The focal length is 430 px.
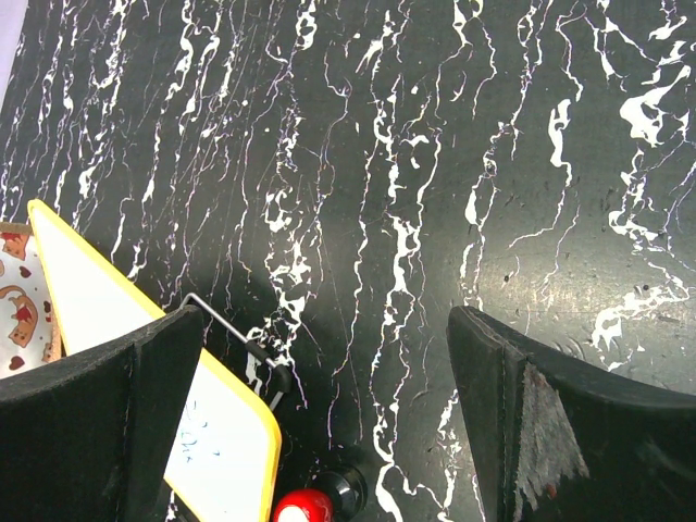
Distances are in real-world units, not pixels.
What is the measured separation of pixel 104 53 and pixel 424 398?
0.608 m

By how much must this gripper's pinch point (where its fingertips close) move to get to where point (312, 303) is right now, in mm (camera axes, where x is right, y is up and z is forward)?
(-24, -18, 231)

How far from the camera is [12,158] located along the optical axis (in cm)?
63.5

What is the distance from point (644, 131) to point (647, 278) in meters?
0.103

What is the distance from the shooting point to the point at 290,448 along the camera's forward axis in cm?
36.7

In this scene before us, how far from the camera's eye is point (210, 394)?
256 millimetres

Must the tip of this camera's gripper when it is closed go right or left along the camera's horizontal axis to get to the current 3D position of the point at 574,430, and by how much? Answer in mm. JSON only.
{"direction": "right", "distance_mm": 48}

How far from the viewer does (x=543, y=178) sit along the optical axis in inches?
12.41

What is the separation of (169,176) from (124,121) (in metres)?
0.124

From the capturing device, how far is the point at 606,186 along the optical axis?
11.69 inches

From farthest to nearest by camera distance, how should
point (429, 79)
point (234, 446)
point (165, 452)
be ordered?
point (429, 79) > point (234, 446) > point (165, 452)

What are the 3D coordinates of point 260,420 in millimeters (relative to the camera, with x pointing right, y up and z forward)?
(-47, -83, 227)

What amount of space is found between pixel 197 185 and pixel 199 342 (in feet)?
1.172

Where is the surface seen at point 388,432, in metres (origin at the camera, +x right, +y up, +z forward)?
(0.031, -0.131, 0.334)

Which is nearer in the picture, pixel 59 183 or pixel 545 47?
pixel 545 47

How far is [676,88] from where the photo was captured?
0.288m

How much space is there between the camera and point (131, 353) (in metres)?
0.095

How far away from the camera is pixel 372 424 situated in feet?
1.116

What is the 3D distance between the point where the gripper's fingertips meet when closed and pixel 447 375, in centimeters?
20.2

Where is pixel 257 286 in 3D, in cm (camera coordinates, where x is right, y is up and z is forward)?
(-8.7, -2.0, 40.9)

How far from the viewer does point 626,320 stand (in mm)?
279

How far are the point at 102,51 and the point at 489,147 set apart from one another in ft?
1.801

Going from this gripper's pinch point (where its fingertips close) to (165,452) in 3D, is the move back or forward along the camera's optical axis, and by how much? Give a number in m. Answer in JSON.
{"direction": "back", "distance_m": 0.034}

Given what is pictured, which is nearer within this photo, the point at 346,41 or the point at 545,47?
the point at 545,47

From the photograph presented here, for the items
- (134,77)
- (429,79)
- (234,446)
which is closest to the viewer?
(234,446)

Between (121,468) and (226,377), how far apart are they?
0.151 m

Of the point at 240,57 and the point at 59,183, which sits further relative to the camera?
the point at 59,183
